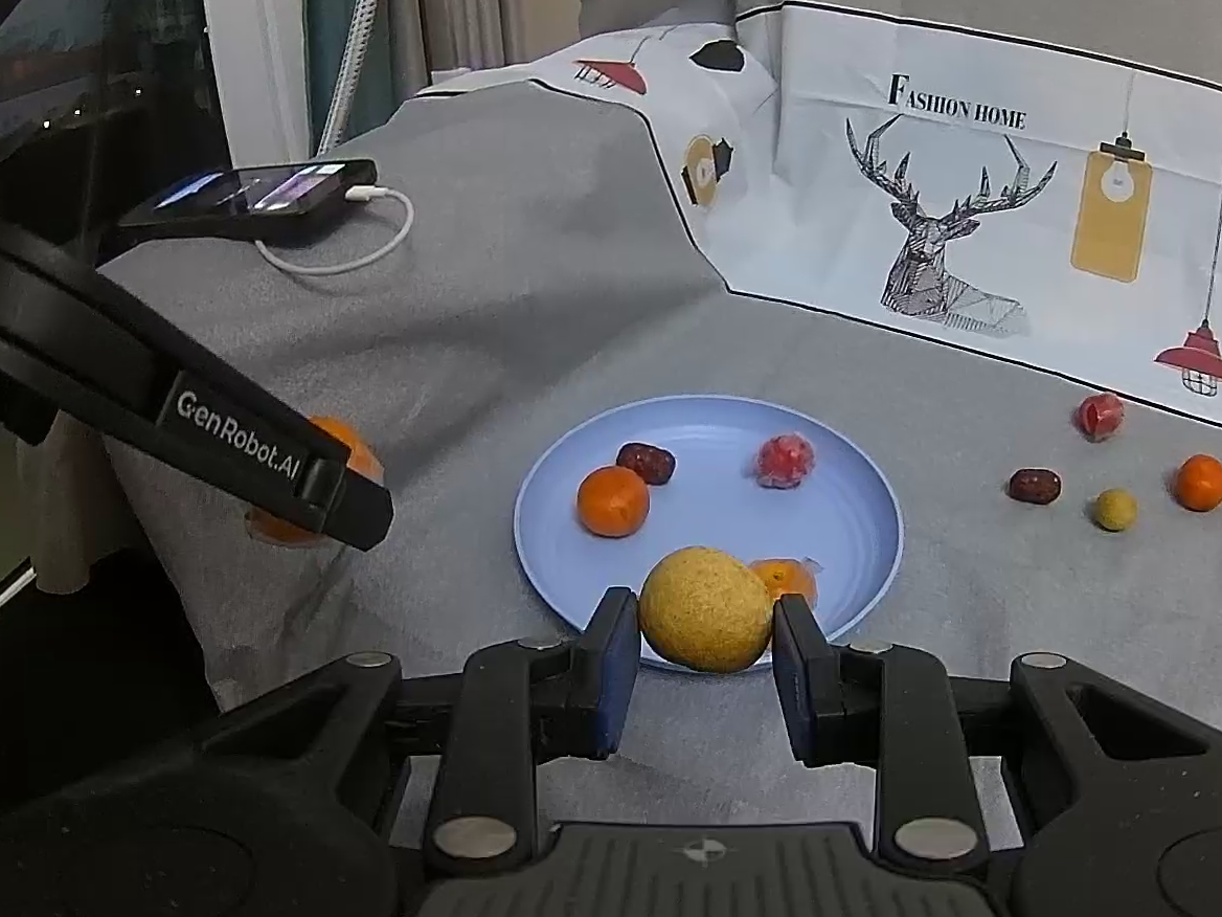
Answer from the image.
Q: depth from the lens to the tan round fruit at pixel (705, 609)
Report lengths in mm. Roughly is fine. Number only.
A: 133
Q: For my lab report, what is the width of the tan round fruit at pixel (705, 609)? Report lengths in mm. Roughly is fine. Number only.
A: 24
